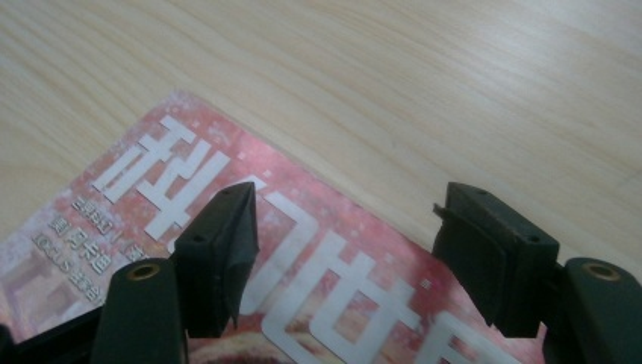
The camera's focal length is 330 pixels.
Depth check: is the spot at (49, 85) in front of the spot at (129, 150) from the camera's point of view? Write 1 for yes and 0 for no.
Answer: 0
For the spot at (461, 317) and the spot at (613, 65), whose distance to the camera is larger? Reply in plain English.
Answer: Of the spot at (461, 317) and the spot at (613, 65), the camera is farther from the spot at (613, 65).
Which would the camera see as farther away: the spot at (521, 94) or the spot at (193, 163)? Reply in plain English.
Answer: Comparing the spot at (521, 94) with the spot at (193, 163), the object at greater depth is the spot at (521, 94).
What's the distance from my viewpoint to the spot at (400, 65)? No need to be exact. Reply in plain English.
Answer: Seen from the camera, the spot at (400, 65) lies at a depth of 16 centimetres.
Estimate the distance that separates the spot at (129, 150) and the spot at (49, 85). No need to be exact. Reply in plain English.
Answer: Between the spot at (129, 150) and the spot at (49, 85), the distance is 7 centimetres.
